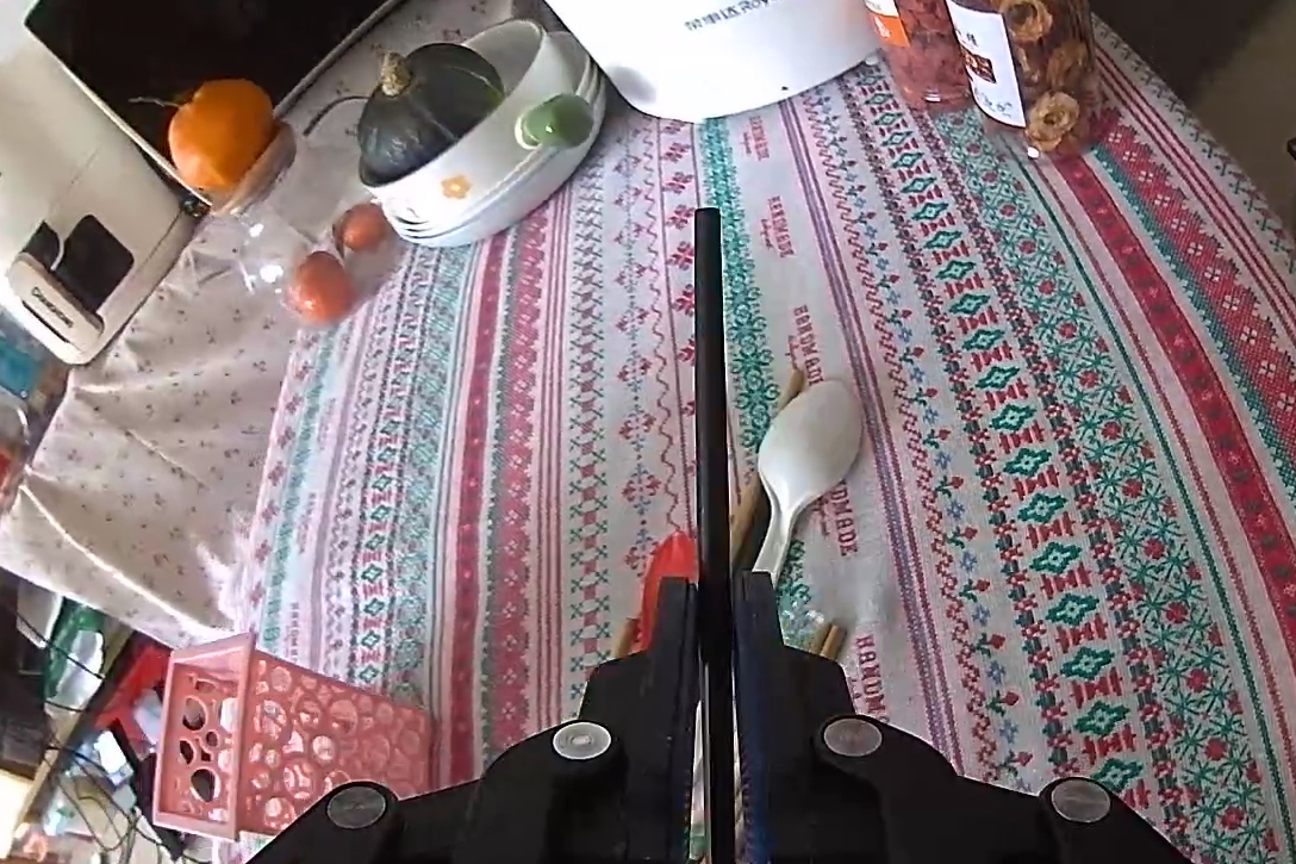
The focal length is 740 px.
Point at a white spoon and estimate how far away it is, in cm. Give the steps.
Position in the image: (809, 445)
Opposite edges: (760, 450), (825, 494)
Size in the image = sqrt((825 - 760)^2 + (494 - 450)^2) = 78 px
Physical size ≈ 2.8 cm
Depth = focal length * physical size / size in the image = 740 * 2.8 / 78 = 26.6 cm
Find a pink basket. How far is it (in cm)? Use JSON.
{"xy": [260, 735], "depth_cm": 19.8}
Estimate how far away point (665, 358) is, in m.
0.32
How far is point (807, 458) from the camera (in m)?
0.26
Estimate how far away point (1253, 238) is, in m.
0.22
